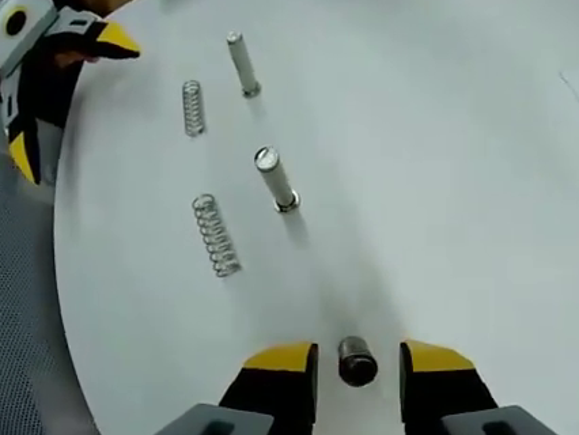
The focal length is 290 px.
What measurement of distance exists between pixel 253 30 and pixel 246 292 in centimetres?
24.4

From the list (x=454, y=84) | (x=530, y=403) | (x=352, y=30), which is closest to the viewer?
(x=530, y=403)

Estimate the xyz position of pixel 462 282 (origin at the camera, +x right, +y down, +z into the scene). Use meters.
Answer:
(0.102, 0.039, 0.146)

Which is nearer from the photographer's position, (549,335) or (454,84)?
(549,335)

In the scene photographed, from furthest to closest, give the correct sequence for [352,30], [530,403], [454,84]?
[352,30], [454,84], [530,403]

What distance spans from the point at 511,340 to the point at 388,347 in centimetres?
8.3

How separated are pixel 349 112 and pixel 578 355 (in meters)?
0.256

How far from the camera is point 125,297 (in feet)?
0.590

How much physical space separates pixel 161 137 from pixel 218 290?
134 millimetres

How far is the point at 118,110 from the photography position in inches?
9.53

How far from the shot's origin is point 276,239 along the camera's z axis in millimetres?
174

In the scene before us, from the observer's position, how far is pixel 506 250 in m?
0.146

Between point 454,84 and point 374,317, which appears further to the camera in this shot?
point 454,84

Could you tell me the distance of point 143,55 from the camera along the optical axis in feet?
0.882

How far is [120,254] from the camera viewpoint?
19.0 cm

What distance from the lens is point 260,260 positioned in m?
0.171

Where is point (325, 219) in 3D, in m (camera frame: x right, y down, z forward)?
(0.022, 0.001, 0.173)

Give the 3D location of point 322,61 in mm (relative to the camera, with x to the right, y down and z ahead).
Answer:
(23, -130, 216)

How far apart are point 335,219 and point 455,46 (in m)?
0.212

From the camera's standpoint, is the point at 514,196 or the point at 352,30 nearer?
the point at 514,196

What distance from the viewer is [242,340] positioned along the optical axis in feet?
0.519

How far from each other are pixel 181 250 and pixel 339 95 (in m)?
0.157

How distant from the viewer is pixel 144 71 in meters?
0.256
